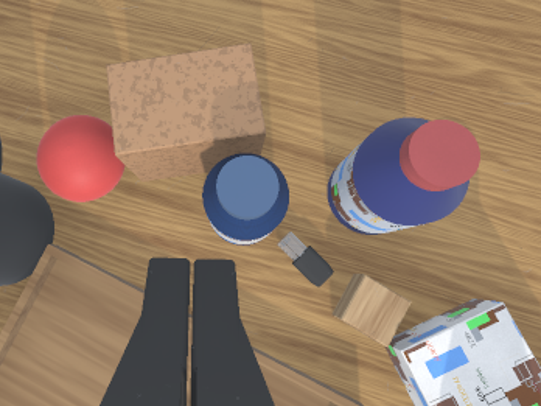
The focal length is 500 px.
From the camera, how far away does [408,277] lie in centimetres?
34.9

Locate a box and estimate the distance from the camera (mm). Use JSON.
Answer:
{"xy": [185, 111], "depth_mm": 262}

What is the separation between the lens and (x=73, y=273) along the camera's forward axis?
0.328m

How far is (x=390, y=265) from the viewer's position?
34.9 centimetres

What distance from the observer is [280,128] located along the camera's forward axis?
355 mm

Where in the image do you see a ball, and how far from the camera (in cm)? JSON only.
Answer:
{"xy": [80, 159], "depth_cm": 28.6}

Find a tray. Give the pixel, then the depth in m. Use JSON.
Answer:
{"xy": [67, 383], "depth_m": 0.319}

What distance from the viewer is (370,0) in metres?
0.372

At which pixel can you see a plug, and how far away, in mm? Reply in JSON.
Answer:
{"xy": [307, 260], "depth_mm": 333}

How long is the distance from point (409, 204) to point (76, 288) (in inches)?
8.47

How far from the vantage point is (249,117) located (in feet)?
0.868

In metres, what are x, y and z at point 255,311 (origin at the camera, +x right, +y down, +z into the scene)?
(-0.011, 0.070, 0.338)

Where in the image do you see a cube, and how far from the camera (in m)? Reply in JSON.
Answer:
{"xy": [372, 308], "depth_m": 0.314}

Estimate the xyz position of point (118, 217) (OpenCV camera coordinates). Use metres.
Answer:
(-0.105, 0.009, 0.338)

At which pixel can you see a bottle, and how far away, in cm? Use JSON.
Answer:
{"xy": [244, 198], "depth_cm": 24.2}

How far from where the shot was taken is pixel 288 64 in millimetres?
361

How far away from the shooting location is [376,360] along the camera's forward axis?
341 mm
